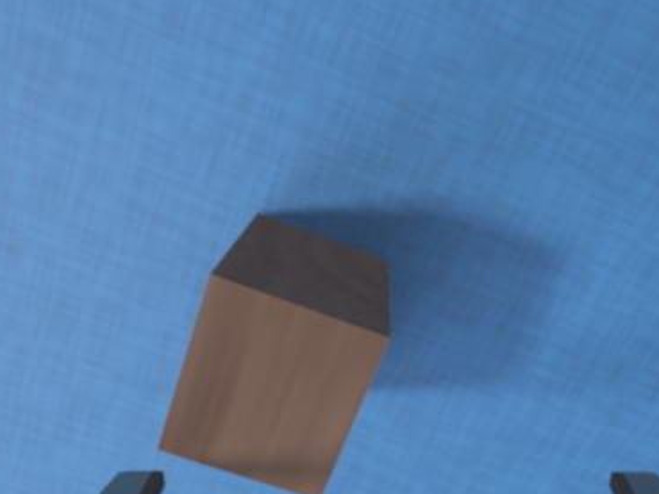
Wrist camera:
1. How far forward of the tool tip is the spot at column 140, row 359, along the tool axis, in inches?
About 2.2 inches.
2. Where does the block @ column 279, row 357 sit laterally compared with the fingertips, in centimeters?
Looks like 2.2 centimeters left.
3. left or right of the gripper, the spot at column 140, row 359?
The answer is left.
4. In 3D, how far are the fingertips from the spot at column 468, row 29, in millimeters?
About 107 millimeters.
